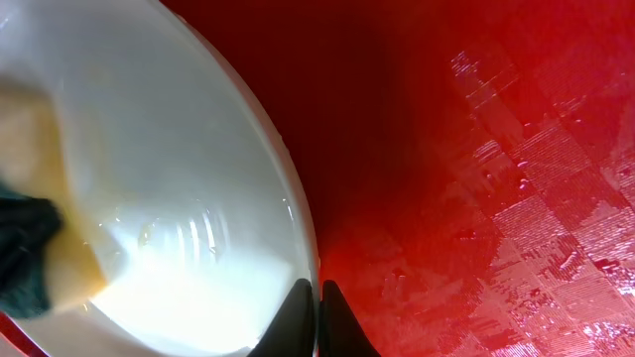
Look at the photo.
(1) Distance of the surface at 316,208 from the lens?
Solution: approximately 0.102 metres
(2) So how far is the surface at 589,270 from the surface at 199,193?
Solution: approximately 0.116 metres
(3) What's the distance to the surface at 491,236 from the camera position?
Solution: approximately 0.085 metres
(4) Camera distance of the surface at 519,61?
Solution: approximately 0.070 metres
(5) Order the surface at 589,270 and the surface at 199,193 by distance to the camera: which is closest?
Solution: the surface at 589,270
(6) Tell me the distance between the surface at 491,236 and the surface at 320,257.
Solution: approximately 0.052 metres
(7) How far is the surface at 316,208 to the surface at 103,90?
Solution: approximately 0.086 metres
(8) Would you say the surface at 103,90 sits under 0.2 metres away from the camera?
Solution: yep
